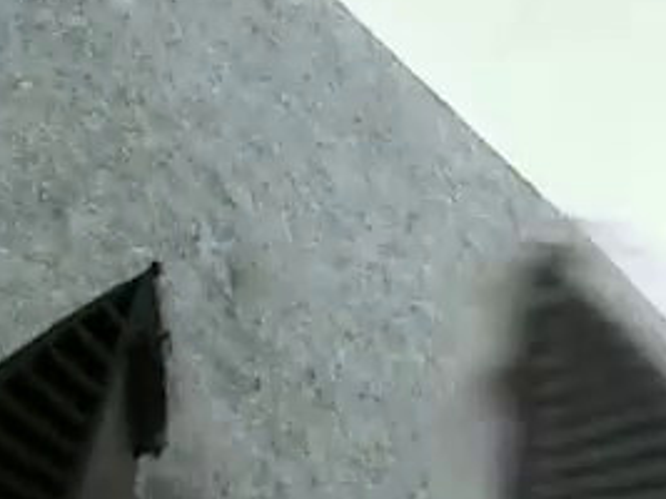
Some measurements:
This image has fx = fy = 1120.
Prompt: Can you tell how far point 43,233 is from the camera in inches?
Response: 10.7 inches

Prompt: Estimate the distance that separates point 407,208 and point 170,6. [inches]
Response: 5.1 inches

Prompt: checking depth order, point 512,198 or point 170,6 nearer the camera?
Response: point 170,6

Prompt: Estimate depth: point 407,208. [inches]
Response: 17.7 inches

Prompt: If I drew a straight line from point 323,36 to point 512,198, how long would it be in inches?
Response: 5.4 inches

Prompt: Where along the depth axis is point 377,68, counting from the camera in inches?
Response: 19.4 inches

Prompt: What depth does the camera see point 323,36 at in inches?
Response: 18.3 inches

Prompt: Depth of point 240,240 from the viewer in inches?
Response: 13.5 inches

